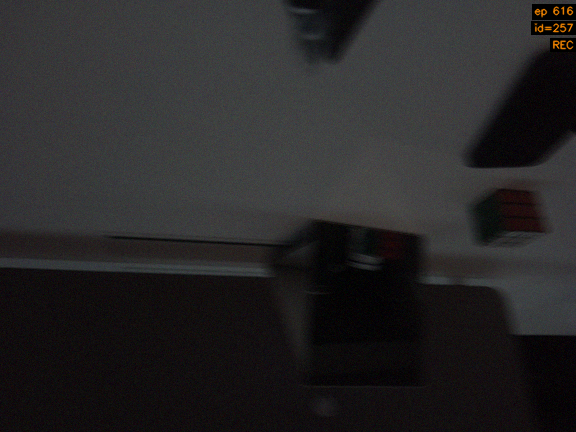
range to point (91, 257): 73.5 centimeters
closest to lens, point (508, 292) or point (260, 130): point (260, 130)
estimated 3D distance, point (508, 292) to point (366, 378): 60.6 centimeters
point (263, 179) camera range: 49.0 centimeters
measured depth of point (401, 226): 62.5 centimeters
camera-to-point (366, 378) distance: 58.7 centimeters
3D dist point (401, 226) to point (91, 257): 53.9 centimeters
